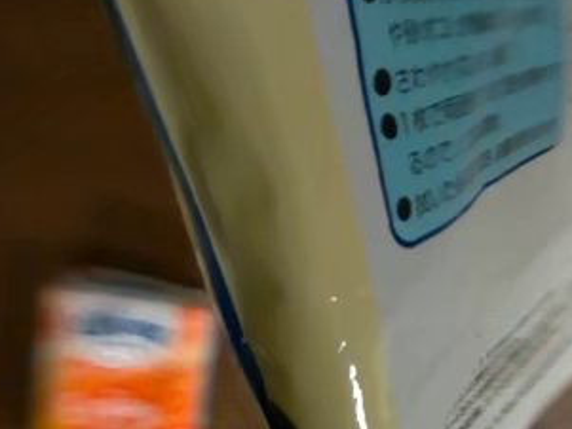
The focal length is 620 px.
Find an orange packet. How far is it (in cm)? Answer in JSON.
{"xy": [126, 348], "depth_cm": 20.7}
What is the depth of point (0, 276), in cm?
22.2
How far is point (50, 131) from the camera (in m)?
0.212
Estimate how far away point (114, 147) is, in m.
0.217
